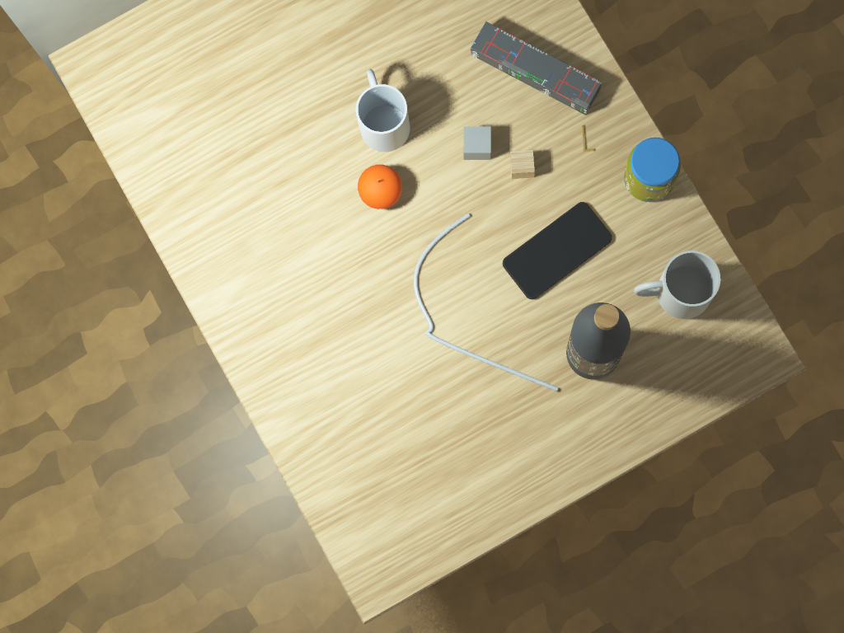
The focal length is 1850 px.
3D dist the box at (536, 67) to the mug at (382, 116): 0.2 meters
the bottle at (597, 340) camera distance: 2.4 meters
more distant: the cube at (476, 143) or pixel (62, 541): pixel (62, 541)
